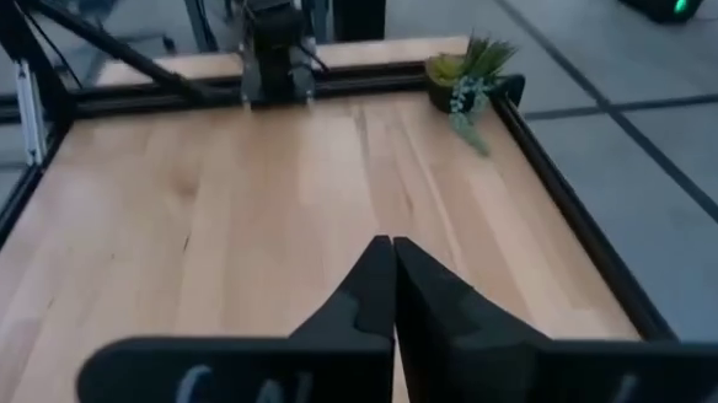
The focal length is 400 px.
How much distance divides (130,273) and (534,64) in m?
2.740

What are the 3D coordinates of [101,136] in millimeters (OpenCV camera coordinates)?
(-413, -103, 623)

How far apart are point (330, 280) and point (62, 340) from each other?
0.283m

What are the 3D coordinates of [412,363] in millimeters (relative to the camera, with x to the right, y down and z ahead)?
(10, 31, 77)

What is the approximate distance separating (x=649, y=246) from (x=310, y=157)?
5.132ft

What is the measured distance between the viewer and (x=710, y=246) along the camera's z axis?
61.97 inches

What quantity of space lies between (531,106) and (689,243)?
3.429 ft

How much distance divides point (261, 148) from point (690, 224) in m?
1.836

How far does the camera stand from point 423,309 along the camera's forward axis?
69 mm

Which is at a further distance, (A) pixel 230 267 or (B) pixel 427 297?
(A) pixel 230 267

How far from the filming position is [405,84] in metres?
0.714

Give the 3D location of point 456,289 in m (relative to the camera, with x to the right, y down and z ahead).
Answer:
(0.019, 0.017, 0.077)

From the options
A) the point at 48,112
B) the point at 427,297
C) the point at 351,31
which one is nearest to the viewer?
the point at 427,297

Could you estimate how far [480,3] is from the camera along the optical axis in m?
3.242

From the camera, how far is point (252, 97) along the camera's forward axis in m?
0.660

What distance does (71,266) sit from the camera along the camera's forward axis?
462mm

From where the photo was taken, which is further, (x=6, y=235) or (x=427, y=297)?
(x=6, y=235)

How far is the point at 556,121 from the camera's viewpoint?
213.6cm

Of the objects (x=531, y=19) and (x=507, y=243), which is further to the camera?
(x=531, y=19)

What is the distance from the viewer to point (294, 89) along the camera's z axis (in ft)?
2.193

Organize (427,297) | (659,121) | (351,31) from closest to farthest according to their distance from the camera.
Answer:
1. (427,297)
2. (351,31)
3. (659,121)

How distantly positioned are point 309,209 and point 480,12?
315.2 cm

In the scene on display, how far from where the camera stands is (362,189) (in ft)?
1.808
